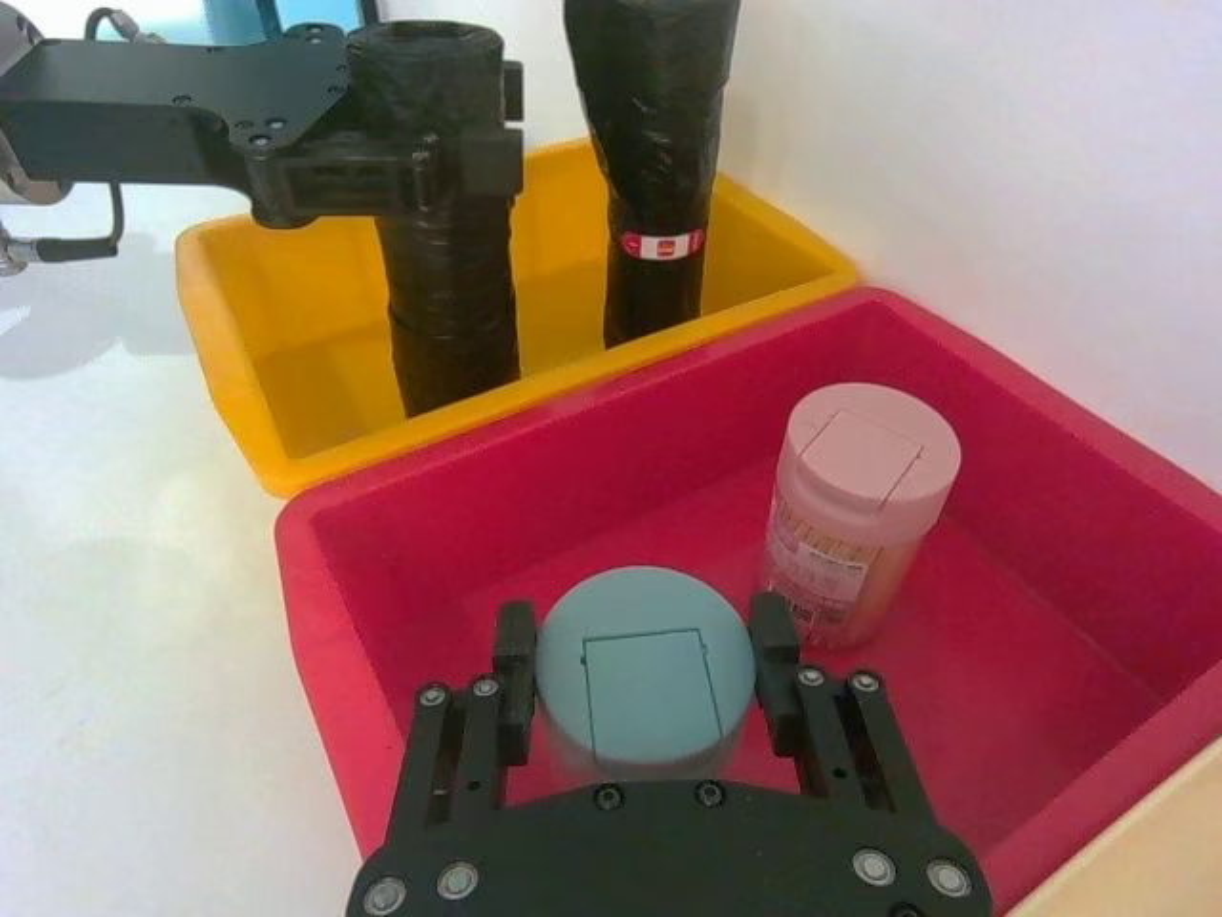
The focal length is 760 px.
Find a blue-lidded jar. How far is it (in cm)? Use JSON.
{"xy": [642, 696], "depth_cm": 14.6}
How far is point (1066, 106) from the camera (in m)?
0.225
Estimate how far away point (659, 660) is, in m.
0.150
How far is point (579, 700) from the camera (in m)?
0.146
